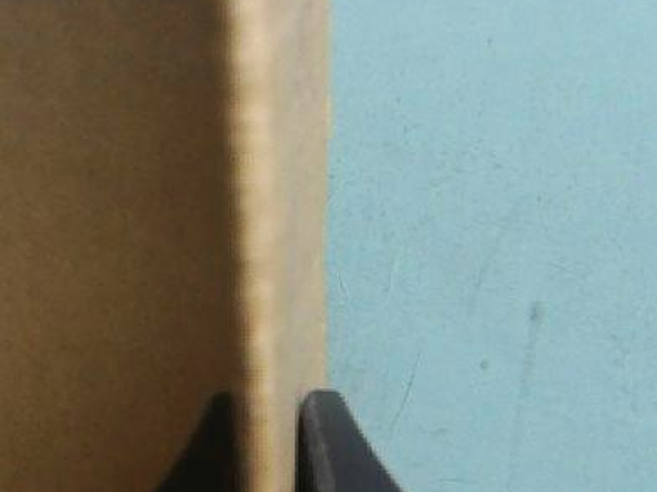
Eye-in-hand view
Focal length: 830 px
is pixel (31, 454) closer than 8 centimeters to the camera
no
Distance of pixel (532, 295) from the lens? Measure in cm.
I'd estimate 41.4 centimeters.
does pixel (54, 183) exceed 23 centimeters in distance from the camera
no
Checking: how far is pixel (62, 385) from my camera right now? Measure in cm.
It's about 17.7 centimeters away.
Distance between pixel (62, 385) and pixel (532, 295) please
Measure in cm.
It comes to 28.3 centimeters.
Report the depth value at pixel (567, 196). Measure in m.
Around 0.430 meters.
